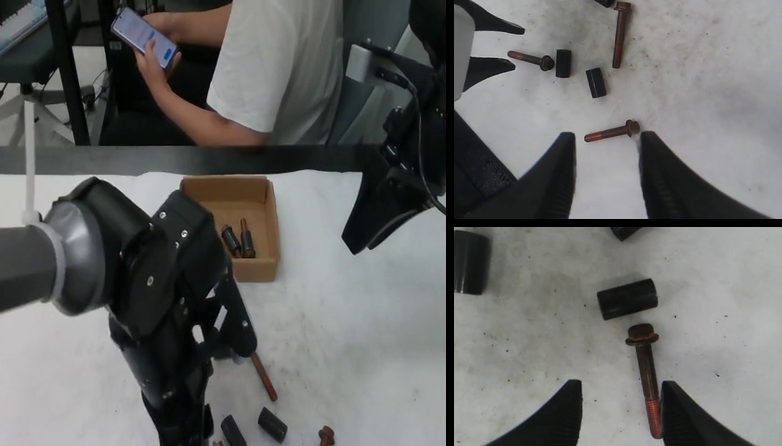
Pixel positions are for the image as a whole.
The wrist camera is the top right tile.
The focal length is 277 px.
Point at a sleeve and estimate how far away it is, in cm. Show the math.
Pixel: (563, 63)
Edges: (562, 77), (564, 49)
Size in pixels = √((564 − 562)² + (77 − 49)²) = 28 px
Real size ≈ 3.4 cm
Distance from the camera = focal length × real size ÷ size in pixels = 277 × 3.4 ÷ 28 = 33.6 cm
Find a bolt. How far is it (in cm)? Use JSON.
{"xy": [531, 58], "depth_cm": 35.8}
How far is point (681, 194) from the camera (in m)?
0.072
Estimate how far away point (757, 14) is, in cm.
26.0
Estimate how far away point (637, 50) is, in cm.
31.0
